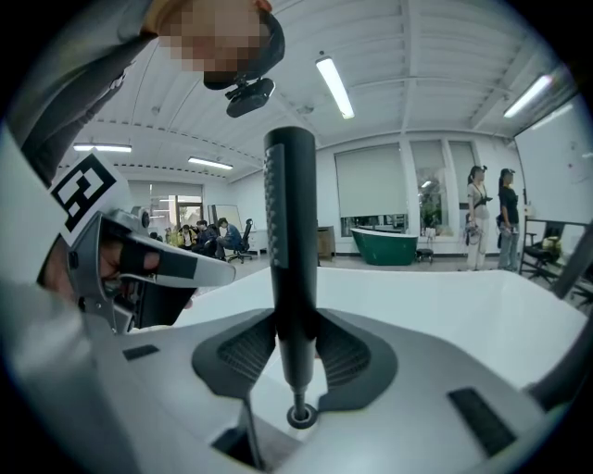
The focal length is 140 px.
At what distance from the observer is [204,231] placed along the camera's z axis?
3.25 m

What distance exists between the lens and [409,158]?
2188 millimetres

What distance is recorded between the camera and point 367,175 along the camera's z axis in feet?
9.00

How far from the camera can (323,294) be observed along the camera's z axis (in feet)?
2.35

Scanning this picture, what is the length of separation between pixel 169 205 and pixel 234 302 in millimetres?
4637

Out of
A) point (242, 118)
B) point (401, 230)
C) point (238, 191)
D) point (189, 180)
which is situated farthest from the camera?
point (238, 191)

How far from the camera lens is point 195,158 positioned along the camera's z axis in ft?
7.52

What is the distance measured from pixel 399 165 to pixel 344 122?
145.3 centimetres

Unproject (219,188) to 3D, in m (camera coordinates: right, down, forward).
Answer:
(-2.721, -1.763, 4.303)

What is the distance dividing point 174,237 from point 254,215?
2459 mm

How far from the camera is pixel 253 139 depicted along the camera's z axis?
259.6cm

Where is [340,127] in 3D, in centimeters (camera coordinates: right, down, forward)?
(88.0, -232.4, 237.5)

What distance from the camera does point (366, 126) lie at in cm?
227.4

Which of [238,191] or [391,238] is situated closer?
[391,238]

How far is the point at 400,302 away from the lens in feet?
1.73

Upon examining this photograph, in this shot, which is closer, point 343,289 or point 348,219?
point 343,289

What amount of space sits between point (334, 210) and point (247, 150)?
2598mm

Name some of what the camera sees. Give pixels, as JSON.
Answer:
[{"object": "holder ring", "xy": [302, 414]}]
